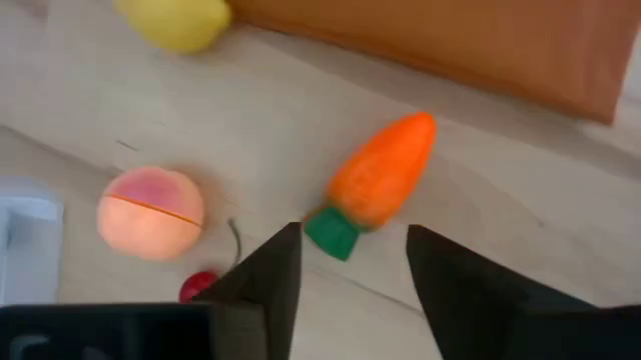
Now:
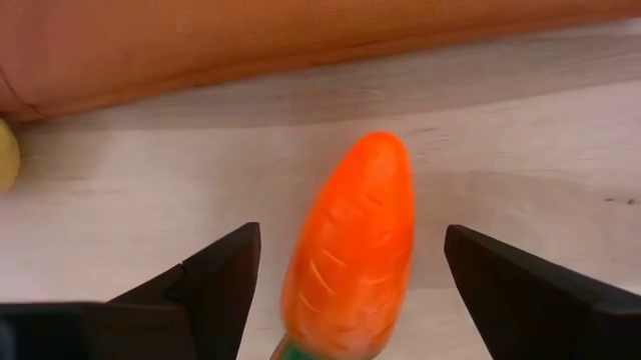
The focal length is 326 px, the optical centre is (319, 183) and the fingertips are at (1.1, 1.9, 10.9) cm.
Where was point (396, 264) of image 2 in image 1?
[408, 180]
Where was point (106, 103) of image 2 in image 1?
[280, 29]
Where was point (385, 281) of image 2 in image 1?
[398, 188]
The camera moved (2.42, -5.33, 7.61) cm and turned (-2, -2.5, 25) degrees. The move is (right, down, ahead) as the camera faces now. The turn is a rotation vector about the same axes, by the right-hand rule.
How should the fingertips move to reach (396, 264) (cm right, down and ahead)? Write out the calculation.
Same point in image 1: (408, 180)
Lens distortion: small
Without the rotation = (408, 180) rotated by (2, 2.5, -25) degrees = (411, 128)
Parallax in y = 128 - 264 = -136 px
Pixels from centre = 128 - 183 = -55 px
Depth = (focal length * move down - pixels from centre * move ahead) / parallax = (326 * (-5.33) - (-55) * 7.61) / (-136) = (-1737.58 - (-418.55)) / (-136) = -1319.03 / (-136) = 9.7 cm
Right of the camera = (x - centre x) * depth / focal length = (396 - 319) * 9.7 / 326 = 2.3 cm
Down from the camera = (y - centre y) * depth / focal length = (264 - 183) * 9.7 / 326 = 2.4 cm
Offset = (right, down, depth) - fingertips = (2.3, 2.4, 9.7) - (1.1, 1.9, 10.9) = (1.2, 0.5, -1.2) cm
Between the fingers? yes
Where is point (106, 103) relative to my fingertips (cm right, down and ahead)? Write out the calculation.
Same point in image 1: (280, 29)
Lens distortion: small
Without the rotation = (280, 29) rotated by (2, 2.5, -25) degrees = (229, 45)
Parallax in x = 229 - 106 = 123 px
Pixels from centre = 229 - 319 = -90 px
Depth = (focal length * move right - pixels from centre * move ahead) / parallax = (326 * 2.42 - (-90) * 7.61) / 123 = (788.92 - (-684.9)) / 123 = 1473.82 / 123 = 12.0 cm
Right of the camera = (x - centre x) * depth / focal length = (106 - 319) * 12.0 / 326 = -7.8 cm
Down from the camera = (y - centre y) * depth / focal length = (103 - 183) * 12.0 / 326 = -2.9 cm
Offset = (right, down, depth) - fingertips = (-7.8, -2.9, 12.0) - (1.1, 1.9, 10.9) = (-8.9, -4.8, 1.1) cm
Between the fingers? no
